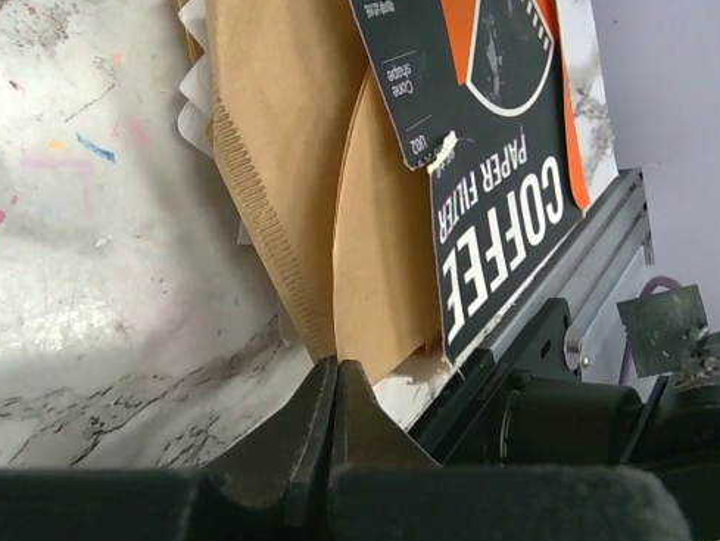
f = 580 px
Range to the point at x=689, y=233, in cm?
Approximately 50.6 cm.
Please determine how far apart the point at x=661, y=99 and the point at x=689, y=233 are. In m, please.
Approximately 0.121 m.
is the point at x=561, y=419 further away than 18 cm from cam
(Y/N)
Y.
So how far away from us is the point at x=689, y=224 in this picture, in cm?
Approximately 50.3 cm.
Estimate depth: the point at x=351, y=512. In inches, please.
Approximately 1.2 in.
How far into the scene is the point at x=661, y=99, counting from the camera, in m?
Approximately 0.473 m.
